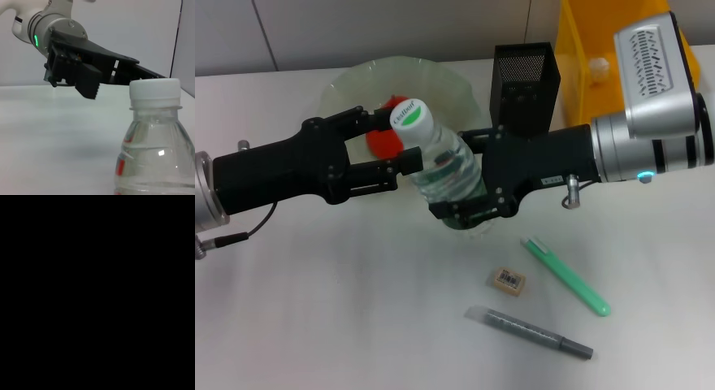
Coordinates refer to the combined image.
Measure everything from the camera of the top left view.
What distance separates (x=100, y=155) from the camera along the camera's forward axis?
18.20 inches

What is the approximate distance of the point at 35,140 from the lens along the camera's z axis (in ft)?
1.65

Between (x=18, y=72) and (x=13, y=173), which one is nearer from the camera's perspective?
(x=13, y=173)

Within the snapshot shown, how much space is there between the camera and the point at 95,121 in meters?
0.58

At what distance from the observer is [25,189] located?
37.8cm

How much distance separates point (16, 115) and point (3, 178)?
0.721 ft

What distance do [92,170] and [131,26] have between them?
0.49 m

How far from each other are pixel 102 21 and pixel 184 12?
9.80 inches

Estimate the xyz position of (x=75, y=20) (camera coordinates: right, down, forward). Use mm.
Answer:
(-64, -228, 726)

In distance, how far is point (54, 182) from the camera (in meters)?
0.39

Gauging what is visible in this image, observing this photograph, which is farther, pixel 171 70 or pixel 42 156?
pixel 171 70

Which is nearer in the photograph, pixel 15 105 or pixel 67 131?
pixel 67 131

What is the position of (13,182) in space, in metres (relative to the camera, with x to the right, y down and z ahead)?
(-0.133, 0.135, 0.390)

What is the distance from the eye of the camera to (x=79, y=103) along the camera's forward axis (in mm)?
672

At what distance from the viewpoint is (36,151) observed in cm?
46.7

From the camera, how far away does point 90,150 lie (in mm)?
477

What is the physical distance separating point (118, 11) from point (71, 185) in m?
0.54

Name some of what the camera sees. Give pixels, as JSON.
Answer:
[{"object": "bottle", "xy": [155, 142]}]
